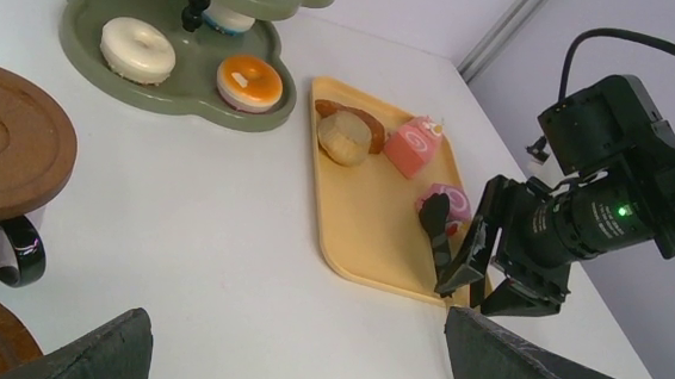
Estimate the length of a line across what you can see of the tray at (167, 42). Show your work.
Actual size: about 24.5 cm
Opposite edges: (62, 20), (286, 68)
Size in the image = sqrt((286 - 62)^2 + (68 - 20)^2) = 229 px
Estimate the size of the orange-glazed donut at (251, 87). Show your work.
Actual size: about 7.1 cm
Opposite edges: (217, 84), (282, 84)
Size in the image = 282 - 217 = 65 px
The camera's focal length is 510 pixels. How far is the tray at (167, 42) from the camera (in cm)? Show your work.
Distance = focal length * actual size / size in the image = 510 * 24.5 / 229 = 54.6 cm
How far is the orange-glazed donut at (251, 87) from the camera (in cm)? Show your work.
Distance = focal length * actual size / size in the image = 510 * 7.1 / 65 = 55.7 cm
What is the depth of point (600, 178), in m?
0.38
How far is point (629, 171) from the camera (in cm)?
35.8
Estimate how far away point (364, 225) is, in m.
0.54
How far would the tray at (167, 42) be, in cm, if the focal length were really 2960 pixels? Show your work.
Distance = focal length * actual size / size in the image = 2960 * 24.5 / 229 = 316.7 cm
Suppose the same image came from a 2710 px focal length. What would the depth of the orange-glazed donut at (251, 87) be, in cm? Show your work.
Distance = focal length * actual size / size in the image = 2710 * 7.1 / 65 = 296.0 cm
